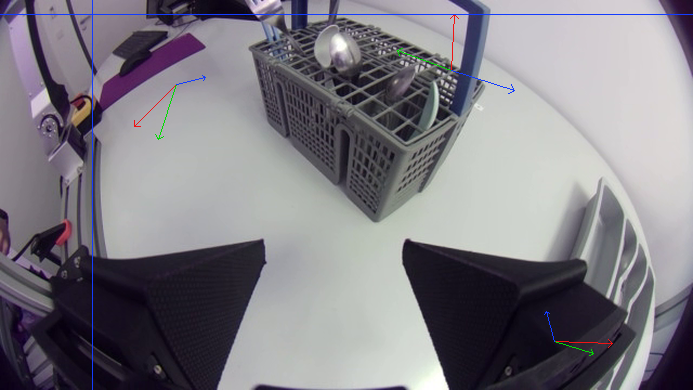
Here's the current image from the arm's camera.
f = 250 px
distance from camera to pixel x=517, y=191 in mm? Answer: 275
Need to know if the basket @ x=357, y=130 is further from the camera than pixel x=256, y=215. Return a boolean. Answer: false
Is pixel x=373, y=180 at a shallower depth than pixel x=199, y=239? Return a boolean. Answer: true
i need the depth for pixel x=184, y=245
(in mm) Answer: 229
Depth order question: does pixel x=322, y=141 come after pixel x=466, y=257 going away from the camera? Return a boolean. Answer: true
